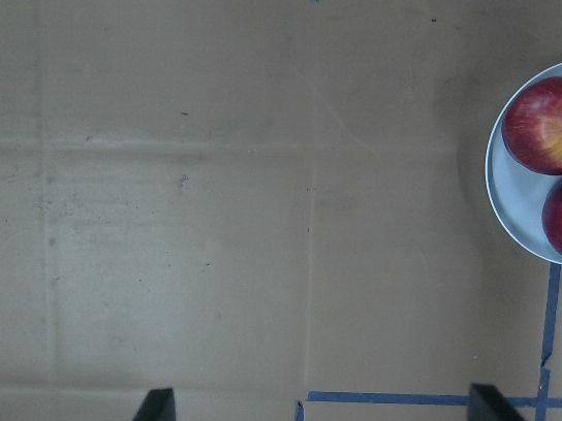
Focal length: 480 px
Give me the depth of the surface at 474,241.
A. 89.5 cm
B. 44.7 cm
B.
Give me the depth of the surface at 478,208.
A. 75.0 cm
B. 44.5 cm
B.
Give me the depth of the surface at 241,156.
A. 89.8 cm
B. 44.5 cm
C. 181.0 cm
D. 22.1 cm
B.
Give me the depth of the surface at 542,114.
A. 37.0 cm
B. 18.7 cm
A.
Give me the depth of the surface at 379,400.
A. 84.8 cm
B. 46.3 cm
B.
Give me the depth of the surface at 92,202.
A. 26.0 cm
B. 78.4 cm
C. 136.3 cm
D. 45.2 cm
D.
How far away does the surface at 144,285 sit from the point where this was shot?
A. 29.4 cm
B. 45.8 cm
B.
